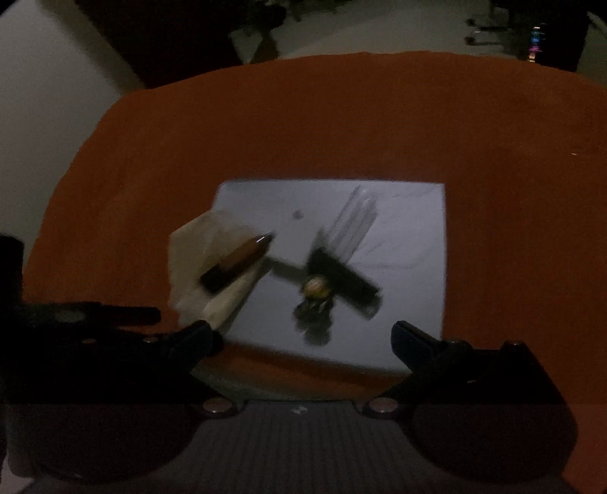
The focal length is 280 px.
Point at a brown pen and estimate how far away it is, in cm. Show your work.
Pixel: (242, 258)
Endpoints: (231, 252), (246, 271)
Size in the image = √((246 - 231)² + (271 - 252)²) = 24 px
Physical size ≈ 3.4 cm
Depth = focal length · physical size / size in the image = 280 · 3.4 / 24 = 39.7 cm
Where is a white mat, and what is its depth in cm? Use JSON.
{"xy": [409, 236], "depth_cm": 35.2}
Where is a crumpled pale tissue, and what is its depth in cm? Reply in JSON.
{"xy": [189, 247], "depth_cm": 34.6}
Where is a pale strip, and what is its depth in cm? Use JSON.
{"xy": [288, 388], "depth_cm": 35.5}
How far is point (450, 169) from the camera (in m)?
0.388
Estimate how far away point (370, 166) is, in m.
0.431
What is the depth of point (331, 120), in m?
0.489
